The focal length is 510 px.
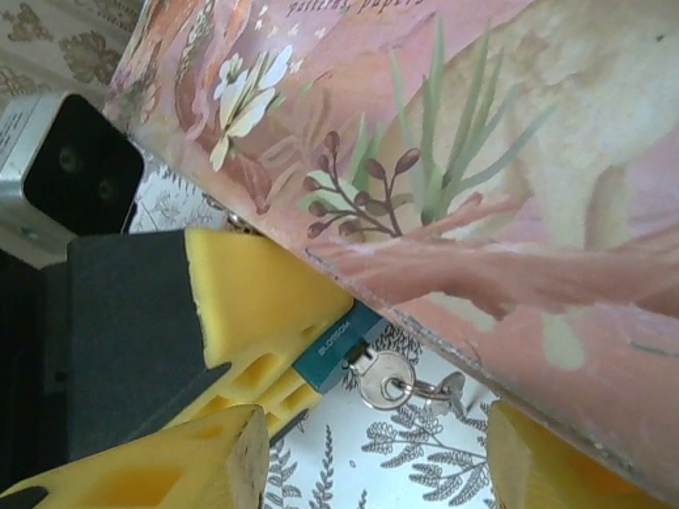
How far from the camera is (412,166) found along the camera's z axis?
2.96 inches

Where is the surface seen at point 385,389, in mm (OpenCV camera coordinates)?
(11, 32, 124)

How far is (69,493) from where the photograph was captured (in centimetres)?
6.7

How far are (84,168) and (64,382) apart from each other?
0.255 ft

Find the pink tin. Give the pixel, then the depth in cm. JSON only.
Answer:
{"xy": [578, 114], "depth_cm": 5.8}

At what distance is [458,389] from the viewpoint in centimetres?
15.5

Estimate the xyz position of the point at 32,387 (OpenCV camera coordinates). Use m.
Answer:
(-0.069, 0.030, 0.121)

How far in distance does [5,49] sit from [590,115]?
2.305ft

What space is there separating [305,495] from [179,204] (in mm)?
221

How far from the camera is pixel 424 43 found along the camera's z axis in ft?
0.26

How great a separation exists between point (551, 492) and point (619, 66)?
52 mm

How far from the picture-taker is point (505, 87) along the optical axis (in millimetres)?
66

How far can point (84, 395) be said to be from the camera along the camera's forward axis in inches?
4.22

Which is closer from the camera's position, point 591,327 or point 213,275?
point 591,327

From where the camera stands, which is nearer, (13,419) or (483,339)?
(483,339)

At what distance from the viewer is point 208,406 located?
0.371 feet

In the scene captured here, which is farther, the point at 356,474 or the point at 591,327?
the point at 356,474

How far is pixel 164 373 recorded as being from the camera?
105mm
